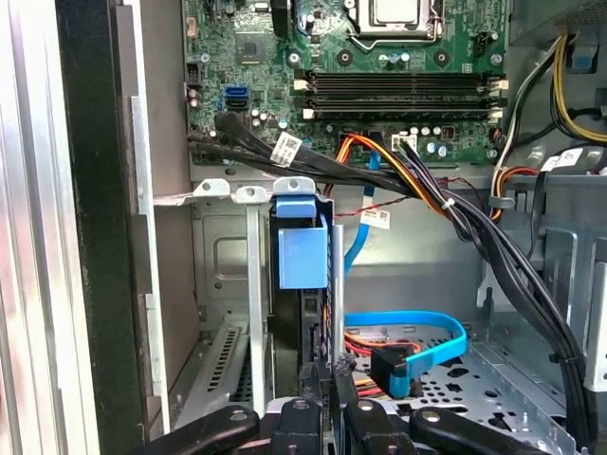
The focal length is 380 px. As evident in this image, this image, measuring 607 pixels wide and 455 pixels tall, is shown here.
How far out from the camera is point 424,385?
9.98 inches

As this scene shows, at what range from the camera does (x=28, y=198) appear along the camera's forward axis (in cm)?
30.7

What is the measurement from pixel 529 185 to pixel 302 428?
0.240 metres

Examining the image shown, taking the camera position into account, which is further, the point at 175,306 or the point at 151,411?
the point at 175,306

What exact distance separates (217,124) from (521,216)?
0.219 m

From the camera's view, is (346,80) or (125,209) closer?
(125,209)

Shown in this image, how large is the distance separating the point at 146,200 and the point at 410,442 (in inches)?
4.73

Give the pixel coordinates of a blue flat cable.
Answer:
[408, 318]

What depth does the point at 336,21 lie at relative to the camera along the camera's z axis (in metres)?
0.280

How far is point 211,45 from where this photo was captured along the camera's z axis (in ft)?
0.911

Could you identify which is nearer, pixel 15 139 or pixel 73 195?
pixel 73 195

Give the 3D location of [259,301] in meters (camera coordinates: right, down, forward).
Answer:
(-0.019, 0.030, 0.166)

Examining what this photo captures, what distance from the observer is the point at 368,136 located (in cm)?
27.4

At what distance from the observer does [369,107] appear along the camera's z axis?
280 millimetres

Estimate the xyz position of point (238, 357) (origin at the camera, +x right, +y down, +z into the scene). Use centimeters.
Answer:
(-4.4, 8.6, 25.8)

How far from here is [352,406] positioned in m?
0.112

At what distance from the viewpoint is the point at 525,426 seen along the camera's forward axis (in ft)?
0.688

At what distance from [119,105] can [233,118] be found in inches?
4.25
